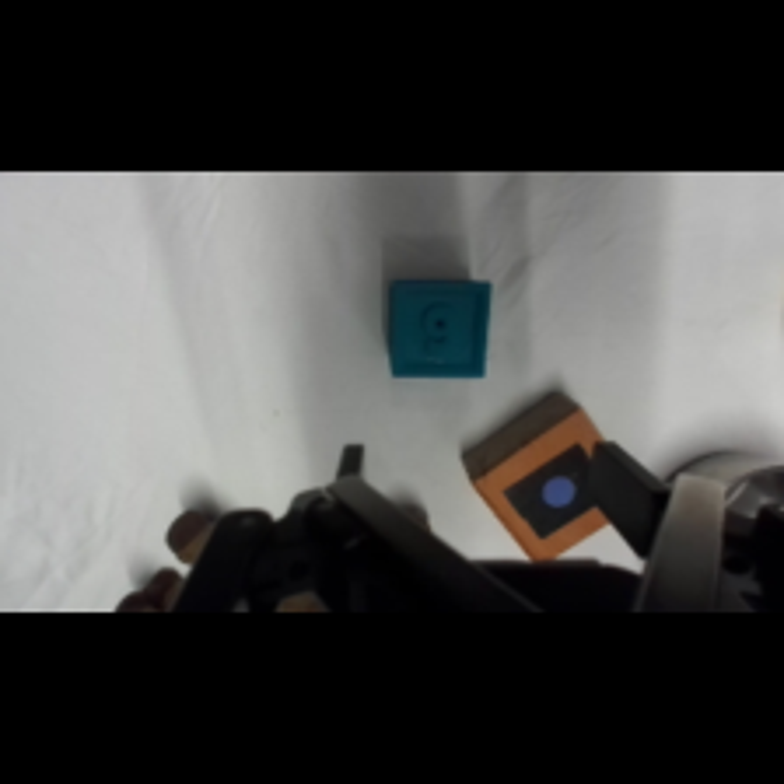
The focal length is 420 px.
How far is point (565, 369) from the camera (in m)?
0.30
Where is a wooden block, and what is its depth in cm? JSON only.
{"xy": [551, 488], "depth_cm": 28.6}
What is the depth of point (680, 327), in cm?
30.0
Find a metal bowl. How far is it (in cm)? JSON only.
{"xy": [757, 491], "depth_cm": 32.2}
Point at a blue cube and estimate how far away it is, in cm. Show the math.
Pixel: (435, 330)
Edge pixels: (390, 329), (488, 329)
Apparent span = 488 - 390 = 98 px
Real span: about 5.7 cm
Depth = focal length * real span / apparent span = 420 * 5.7 / 98 = 24.4 cm
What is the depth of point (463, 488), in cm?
32.7
